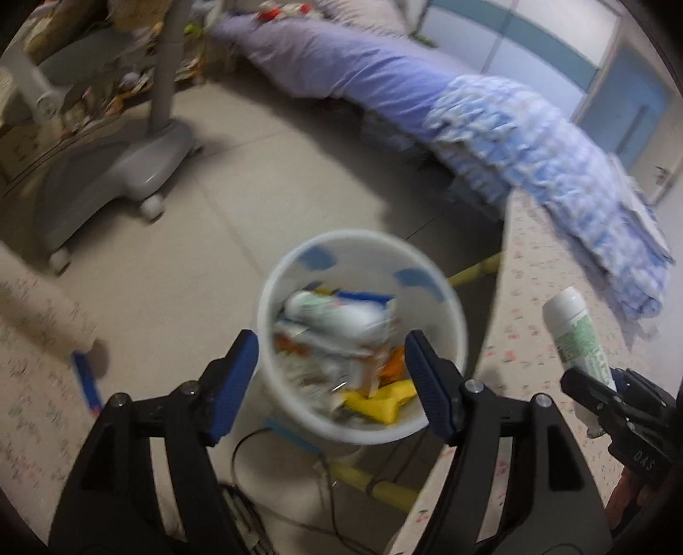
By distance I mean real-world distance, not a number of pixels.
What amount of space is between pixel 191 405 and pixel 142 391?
46.5 centimetres

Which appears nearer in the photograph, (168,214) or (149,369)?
(149,369)

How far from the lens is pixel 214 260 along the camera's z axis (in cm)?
54.0

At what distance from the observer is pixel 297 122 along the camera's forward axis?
0.921m

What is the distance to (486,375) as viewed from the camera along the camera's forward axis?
19.0 centimetres

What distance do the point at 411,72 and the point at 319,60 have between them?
0.335 metres

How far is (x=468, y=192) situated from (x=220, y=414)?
984 millimetres

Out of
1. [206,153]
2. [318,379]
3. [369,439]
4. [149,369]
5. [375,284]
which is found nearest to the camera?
[369,439]

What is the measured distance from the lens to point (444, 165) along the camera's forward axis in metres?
0.974

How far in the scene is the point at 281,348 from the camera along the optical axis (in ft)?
0.811

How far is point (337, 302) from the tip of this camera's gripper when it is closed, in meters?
0.117

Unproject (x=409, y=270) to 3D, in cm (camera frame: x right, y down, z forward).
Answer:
(8.0, 0.2, 26.2)

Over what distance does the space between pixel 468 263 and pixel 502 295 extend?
1.688 feet

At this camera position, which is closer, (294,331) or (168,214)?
(294,331)

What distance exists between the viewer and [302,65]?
71.8cm

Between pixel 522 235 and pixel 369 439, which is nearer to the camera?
pixel 369 439

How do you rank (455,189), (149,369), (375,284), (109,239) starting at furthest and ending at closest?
(455,189), (109,239), (149,369), (375,284)

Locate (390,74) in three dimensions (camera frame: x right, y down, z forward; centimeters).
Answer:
(15.8, -51.8, 54.9)

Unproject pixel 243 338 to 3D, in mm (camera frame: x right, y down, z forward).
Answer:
(-38, 31, 107)

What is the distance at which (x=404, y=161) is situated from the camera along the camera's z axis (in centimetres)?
88.4

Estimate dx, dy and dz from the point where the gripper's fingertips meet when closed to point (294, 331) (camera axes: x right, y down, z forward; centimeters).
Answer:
(-3.4, 2.4, 11.1)

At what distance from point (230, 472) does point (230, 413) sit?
0.417 meters

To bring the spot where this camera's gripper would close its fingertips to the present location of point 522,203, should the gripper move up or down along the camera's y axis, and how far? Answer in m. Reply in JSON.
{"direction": "up", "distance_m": 0.150}

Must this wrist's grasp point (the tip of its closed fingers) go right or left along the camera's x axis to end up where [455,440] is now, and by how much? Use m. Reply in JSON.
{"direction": "right", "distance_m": 0.038}

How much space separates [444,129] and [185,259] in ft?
2.059

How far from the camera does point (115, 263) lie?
18.48 inches

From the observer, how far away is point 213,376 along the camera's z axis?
8.1cm
